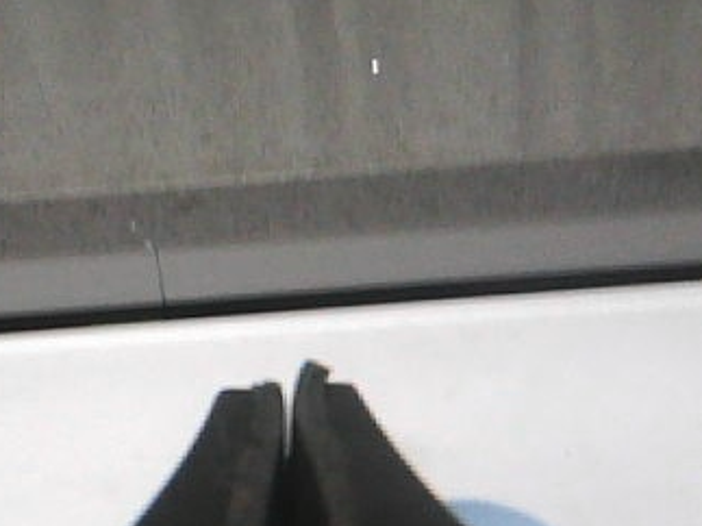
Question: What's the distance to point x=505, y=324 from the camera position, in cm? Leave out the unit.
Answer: 61

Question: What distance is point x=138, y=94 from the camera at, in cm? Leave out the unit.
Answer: 69

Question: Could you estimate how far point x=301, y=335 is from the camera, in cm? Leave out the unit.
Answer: 61

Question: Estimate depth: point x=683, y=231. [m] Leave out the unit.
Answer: 0.61

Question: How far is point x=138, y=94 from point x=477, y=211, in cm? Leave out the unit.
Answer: 25

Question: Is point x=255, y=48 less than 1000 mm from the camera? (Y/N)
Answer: Y.

